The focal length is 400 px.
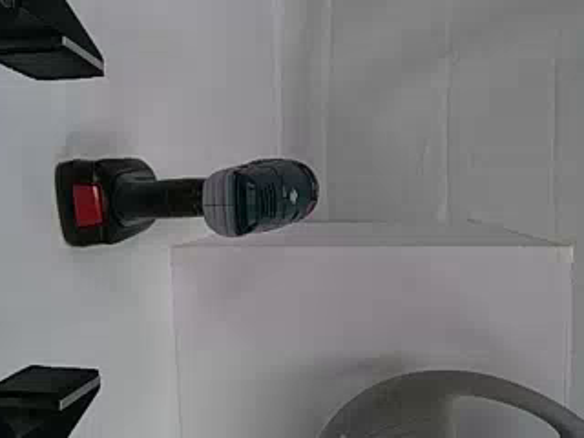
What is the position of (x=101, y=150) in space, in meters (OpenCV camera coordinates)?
(-0.162, -0.058, 0.334)

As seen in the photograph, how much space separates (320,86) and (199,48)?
0.495m

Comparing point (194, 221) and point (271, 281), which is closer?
point (271, 281)

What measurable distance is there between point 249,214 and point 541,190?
2.957 ft

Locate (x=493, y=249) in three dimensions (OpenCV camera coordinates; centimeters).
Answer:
(19.3, 2.9, 37.6)

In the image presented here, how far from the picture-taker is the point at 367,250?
1.310 feet

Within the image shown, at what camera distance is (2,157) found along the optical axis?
244 mm

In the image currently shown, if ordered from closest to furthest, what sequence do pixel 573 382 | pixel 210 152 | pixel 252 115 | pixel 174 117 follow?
pixel 174 117 < pixel 210 152 < pixel 252 115 < pixel 573 382

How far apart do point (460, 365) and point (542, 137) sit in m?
0.735

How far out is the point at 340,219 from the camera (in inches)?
39.05

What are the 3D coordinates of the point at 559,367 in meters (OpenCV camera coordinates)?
(0.254, 0.141, 0.370)

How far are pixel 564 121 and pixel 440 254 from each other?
739mm

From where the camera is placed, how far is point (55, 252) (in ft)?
0.927

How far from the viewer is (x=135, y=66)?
1.274ft

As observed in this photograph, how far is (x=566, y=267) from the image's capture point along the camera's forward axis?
0.364m

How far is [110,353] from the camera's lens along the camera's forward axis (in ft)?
1.115

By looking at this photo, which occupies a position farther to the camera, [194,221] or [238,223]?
[194,221]

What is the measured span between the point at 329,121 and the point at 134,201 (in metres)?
0.763

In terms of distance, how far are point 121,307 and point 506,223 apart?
2.861ft

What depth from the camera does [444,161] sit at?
37.08 inches

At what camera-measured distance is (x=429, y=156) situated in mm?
947

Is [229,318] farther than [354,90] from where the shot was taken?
No

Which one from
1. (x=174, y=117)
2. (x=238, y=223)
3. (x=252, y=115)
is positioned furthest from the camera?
(x=252, y=115)
